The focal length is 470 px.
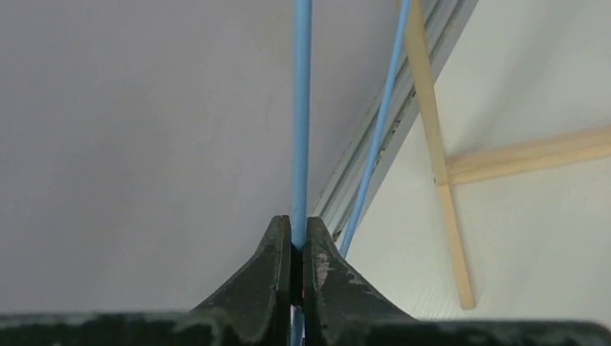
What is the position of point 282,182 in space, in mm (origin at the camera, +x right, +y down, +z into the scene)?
(-25, 10, 511)

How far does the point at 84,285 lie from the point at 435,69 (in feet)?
1.49

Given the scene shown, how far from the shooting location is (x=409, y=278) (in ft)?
1.60

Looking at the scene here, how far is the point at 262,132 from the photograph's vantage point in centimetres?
44.8

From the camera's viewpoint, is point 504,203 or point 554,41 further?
point 554,41

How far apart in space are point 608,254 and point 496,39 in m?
0.27

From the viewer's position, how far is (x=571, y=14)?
0.54 metres

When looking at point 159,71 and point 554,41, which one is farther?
point 554,41

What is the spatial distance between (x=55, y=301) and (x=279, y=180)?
0.25 metres

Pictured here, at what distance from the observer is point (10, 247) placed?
10.77 inches

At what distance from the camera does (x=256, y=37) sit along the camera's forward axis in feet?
1.27

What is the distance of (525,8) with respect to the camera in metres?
0.56

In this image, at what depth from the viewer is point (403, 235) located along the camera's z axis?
1.662 feet

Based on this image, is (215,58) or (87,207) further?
(215,58)

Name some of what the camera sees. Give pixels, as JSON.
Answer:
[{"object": "thin light-blue wire hanger", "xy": [305, 67]}]

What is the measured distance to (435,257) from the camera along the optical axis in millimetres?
487

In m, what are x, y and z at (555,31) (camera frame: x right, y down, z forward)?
(0.290, -0.164, 0.537)

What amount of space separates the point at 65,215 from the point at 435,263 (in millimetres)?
349
